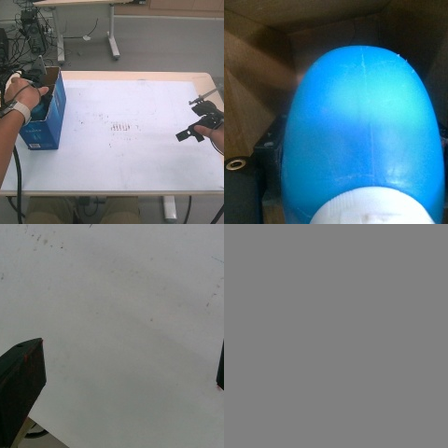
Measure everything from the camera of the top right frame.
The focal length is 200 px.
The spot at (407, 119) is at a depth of 2.9 in.
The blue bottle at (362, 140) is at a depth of 2.7 in.
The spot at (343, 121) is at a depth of 2.8 in.
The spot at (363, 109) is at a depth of 2.9 in.
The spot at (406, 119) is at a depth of 2.9 in.
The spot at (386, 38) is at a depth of 7.3 in.
